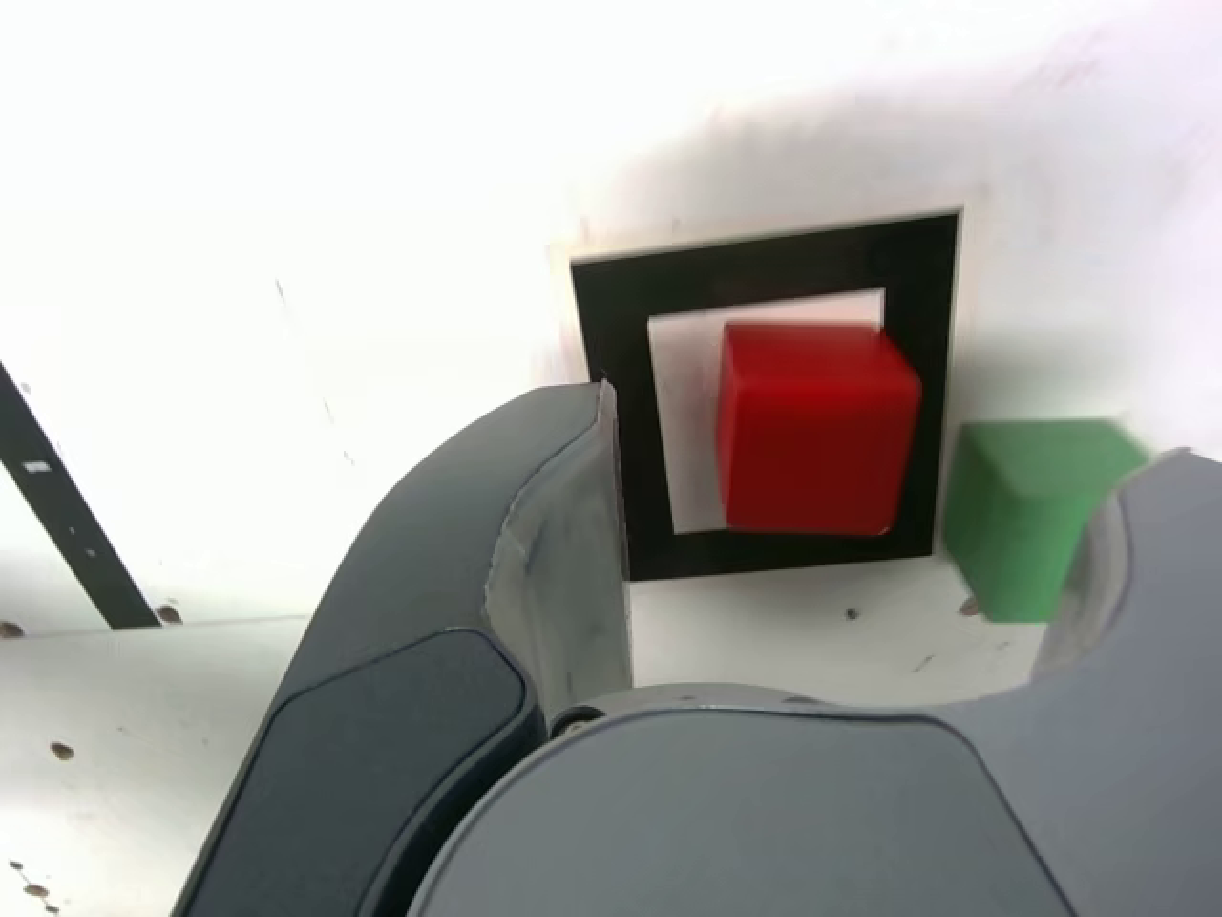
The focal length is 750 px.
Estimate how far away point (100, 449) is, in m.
0.230
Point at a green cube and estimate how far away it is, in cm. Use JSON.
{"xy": [1032, 505], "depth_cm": 17.7}
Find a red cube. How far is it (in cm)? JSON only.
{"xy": [812, 426], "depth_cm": 16.9}
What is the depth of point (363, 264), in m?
0.196
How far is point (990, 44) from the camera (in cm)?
16.3
